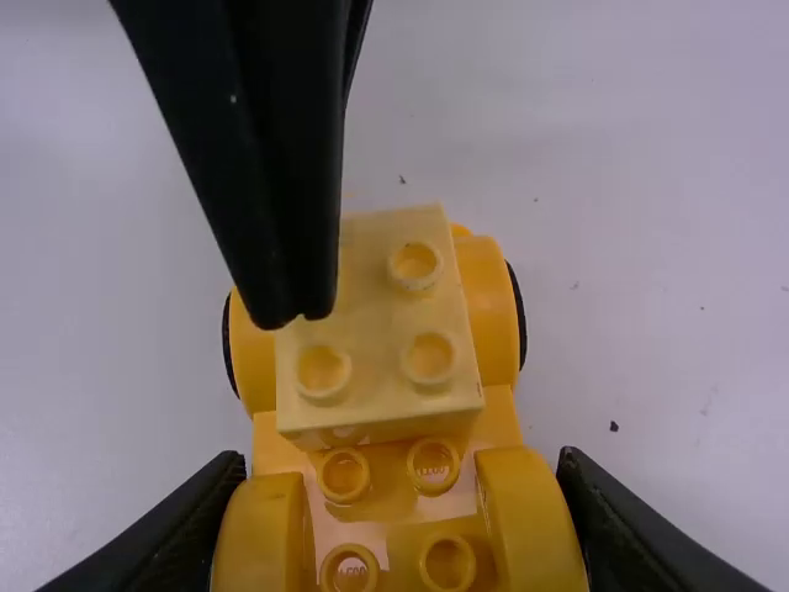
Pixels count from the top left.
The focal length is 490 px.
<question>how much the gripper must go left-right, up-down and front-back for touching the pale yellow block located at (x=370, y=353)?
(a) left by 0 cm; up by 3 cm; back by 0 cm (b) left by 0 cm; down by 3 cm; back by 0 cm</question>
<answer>(a) left by 0 cm; up by 3 cm; back by 0 cm</answer>
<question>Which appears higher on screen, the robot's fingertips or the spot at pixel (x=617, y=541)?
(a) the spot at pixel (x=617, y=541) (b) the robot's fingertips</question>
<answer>(b) the robot's fingertips</answer>
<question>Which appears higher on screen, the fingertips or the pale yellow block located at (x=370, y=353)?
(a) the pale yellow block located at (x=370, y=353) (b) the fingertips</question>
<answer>(a) the pale yellow block located at (x=370, y=353)</answer>
